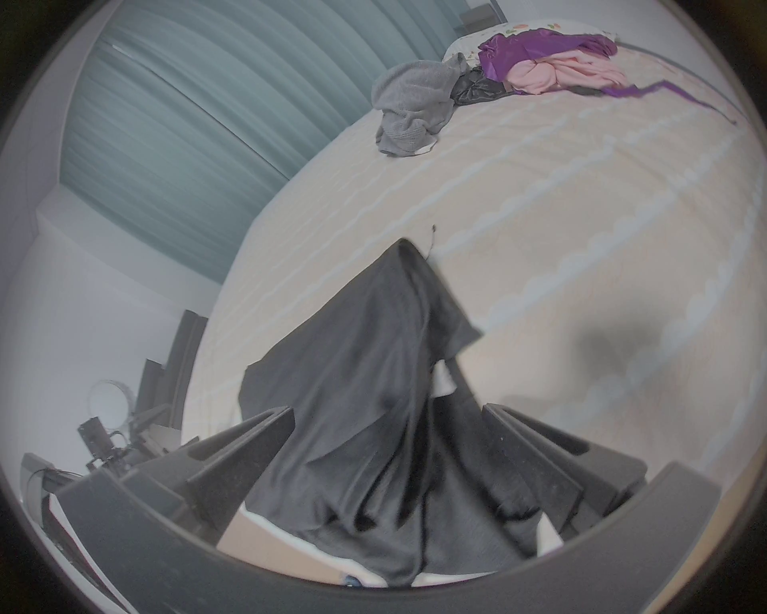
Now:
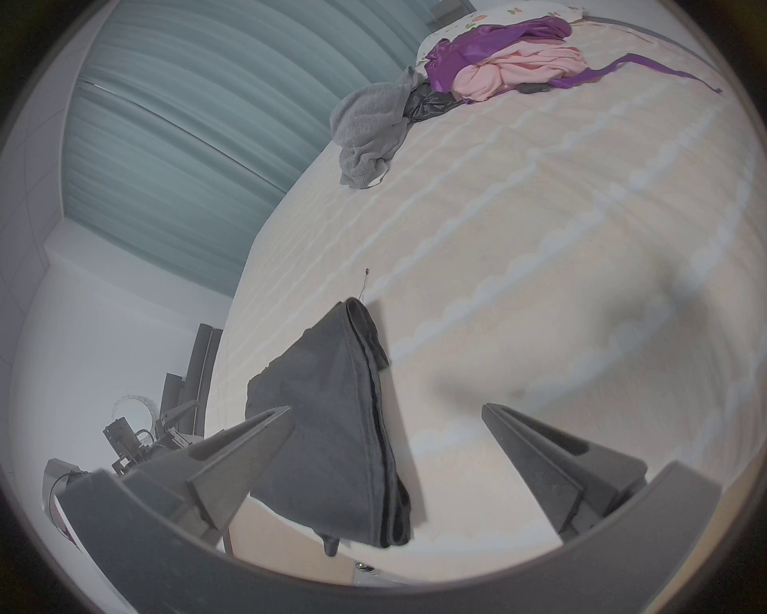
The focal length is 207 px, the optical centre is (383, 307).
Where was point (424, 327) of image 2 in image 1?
[536, 283]
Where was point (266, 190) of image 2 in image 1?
[270, 174]
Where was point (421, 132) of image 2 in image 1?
[471, 112]
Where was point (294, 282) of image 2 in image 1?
[313, 251]
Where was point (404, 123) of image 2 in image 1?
[450, 103]
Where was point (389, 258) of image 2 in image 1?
[465, 214]
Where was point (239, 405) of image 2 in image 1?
[228, 396]
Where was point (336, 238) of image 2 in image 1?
[375, 201]
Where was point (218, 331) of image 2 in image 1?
[203, 319]
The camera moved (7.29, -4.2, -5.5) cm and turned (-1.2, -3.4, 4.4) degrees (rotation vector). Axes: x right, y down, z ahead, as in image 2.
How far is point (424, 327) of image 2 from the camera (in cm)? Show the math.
Match in image 1: (536, 283)
Lens distortion: too large to triangulate
Estimated depth ≈ 16.5 cm
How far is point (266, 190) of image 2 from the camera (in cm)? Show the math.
Match in image 1: (270, 174)
Lens distortion: too large to triangulate
Estimated depth ≈ 135.1 cm
